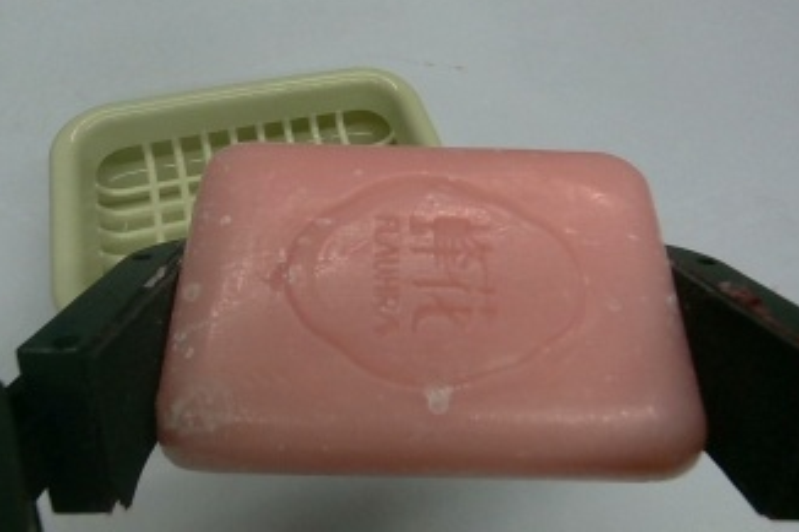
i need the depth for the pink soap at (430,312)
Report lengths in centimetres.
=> Roughly 7.4 centimetres from the viewpoint.
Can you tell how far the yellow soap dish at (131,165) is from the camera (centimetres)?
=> It's about 18.2 centimetres away.
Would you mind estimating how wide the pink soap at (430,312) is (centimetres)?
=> That'd be about 4.8 centimetres.
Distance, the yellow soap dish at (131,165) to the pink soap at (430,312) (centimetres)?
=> Close to 14.3 centimetres.
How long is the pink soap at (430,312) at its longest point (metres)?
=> My estimate is 0.073 metres.
